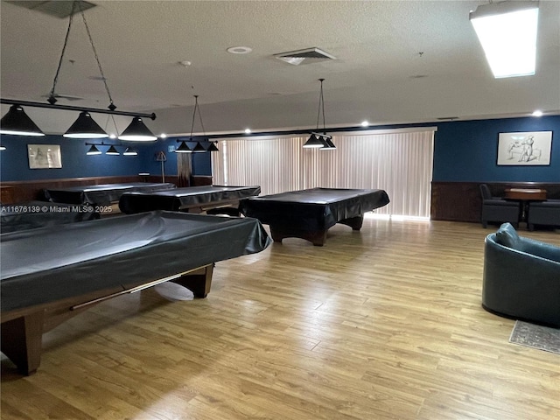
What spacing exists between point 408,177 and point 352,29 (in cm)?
621

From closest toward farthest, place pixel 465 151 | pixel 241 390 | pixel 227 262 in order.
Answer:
1. pixel 241 390
2. pixel 227 262
3. pixel 465 151

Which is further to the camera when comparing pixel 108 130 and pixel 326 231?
pixel 108 130

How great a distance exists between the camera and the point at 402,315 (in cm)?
336

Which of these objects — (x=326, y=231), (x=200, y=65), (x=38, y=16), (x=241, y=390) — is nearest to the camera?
(x=241, y=390)

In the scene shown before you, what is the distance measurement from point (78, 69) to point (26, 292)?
3.44 m

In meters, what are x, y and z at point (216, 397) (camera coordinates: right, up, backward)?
(-0.37, -1.10, -2.23)

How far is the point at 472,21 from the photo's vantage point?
222 cm

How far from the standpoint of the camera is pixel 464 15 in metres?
2.86

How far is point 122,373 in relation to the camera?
97.6 inches

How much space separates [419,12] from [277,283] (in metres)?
2.91

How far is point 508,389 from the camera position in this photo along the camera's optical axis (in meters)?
2.26

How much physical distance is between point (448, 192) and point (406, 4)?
257 inches

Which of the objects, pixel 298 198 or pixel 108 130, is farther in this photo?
pixel 108 130

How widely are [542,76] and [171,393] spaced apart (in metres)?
6.24

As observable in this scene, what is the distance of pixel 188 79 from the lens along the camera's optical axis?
511cm

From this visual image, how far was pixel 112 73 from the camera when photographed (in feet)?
15.6

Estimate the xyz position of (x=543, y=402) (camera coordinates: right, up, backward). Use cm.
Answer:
(147, -108, -213)

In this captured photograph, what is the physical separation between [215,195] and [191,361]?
5.01 metres

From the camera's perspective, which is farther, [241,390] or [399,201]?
[399,201]

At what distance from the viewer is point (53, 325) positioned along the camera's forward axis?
260 cm

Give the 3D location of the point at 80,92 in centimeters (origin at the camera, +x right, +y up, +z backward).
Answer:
(-313, 185, -600)

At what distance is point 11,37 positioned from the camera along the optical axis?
330cm
